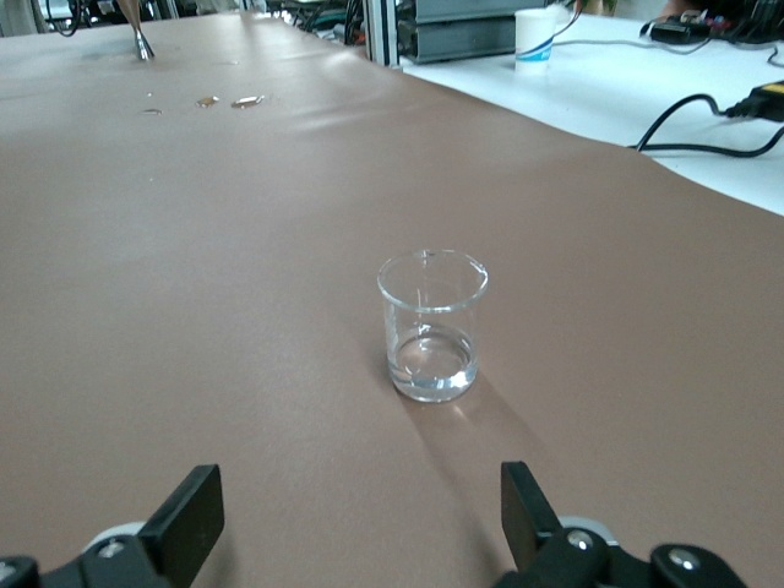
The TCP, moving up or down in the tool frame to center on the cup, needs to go 4 cm up.
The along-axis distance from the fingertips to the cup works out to 6 cm.
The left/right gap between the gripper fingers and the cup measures 3 cm right.
